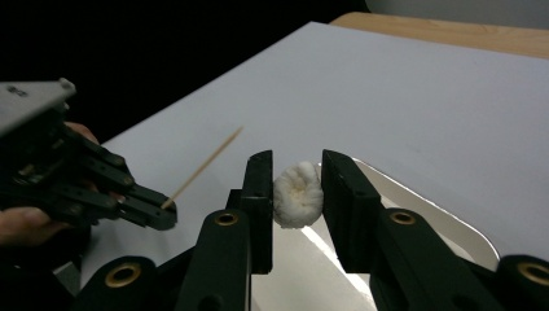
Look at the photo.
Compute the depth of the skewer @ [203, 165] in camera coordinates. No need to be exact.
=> 35 cm
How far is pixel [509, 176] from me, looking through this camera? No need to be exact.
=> 21 cm
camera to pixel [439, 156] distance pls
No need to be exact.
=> 24 cm
